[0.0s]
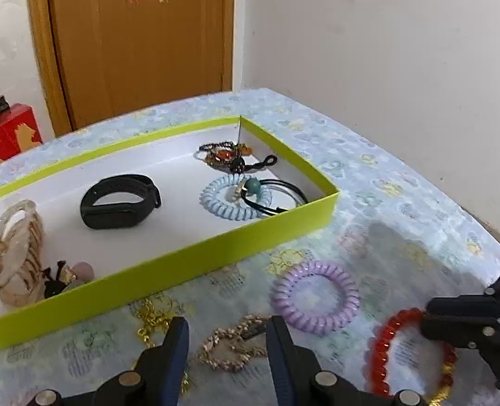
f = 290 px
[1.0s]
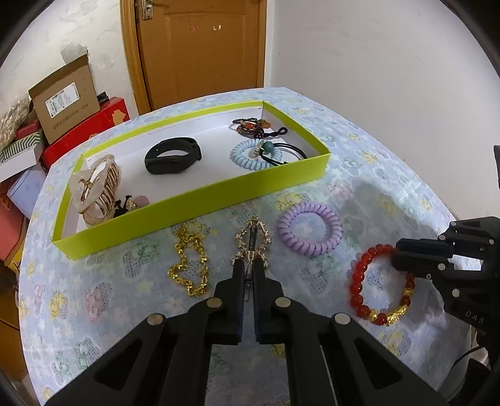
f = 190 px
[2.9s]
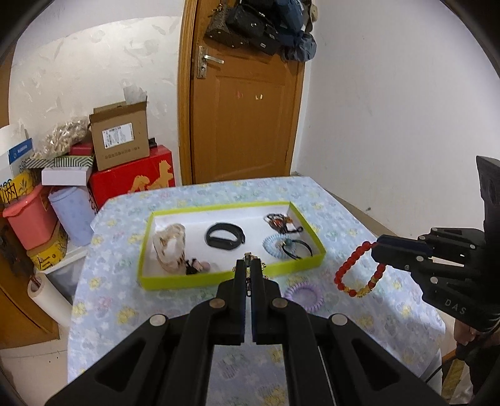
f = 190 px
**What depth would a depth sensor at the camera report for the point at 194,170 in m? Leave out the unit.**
1.046

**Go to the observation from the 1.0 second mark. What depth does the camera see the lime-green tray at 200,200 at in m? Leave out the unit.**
0.144

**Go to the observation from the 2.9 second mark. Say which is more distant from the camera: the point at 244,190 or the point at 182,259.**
point at 244,190

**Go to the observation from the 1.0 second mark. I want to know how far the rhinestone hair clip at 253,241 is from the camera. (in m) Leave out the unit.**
0.141

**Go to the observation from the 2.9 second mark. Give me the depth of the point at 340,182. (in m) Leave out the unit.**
1.306

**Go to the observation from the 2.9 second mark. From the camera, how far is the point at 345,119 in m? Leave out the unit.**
1.082

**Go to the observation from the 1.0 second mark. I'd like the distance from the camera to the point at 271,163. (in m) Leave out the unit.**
0.185

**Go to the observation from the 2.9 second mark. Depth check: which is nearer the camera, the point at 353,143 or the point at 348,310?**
point at 348,310

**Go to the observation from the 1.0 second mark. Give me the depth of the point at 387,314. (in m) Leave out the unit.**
0.103

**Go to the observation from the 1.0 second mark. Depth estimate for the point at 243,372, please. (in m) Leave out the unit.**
0.088

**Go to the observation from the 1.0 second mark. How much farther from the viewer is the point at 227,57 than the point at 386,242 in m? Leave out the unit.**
0.694

